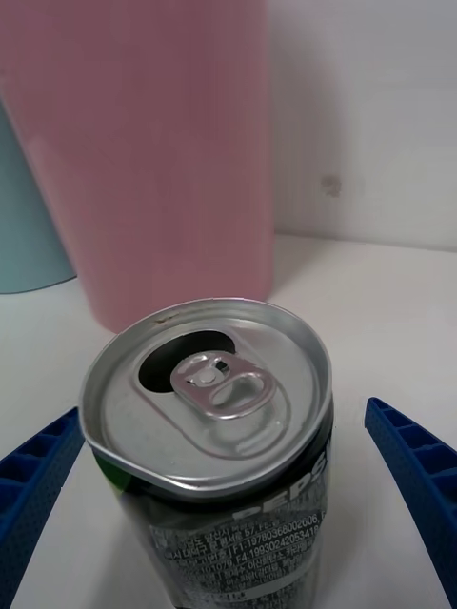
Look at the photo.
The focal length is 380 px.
<question>Is point (44, 252) out past 0.63 meters from the camera?</question>
<answer>No</answer>
<question>How far from the camera would you say point (188, 300) is in metres? No need to be exact. Reply in plain English.</question>
<answer>Relative to the camera, point (188, 300) sits at a depth of 0.23 meters.</answer>
<question>At what distance from the camera does point (17, 327) appear in metres? No need to be exact. Reply in plain English.</question>
<answer>From the lens, point (17, 327) is about 0.28 meters away.</answer>
<question>Camera-to-point (342, 497) range in metres? No need to be exact. Reply in plain English.</question>
<answer>In this image, the depth of point (342, 497) is roughly 0.15 meters.</answer>
<question>What is the distance between point (342, 497) and point (44, 252), measured point to point in metres? No need to be exact. Reply in plain English.</question>
<answer>In the real scene, point (342, 497) and point (44, 252) are separated by 0.28 meters, point to point.</answer>
<question>For the log: distance between point (189, 48) and point (188, 300) in metres? No need to be exact. Reply in plain English.</question>
<answer>Measured in 3D, the distance from point (189, 48) to point (188, 300) is 0.13 meters.</answer>
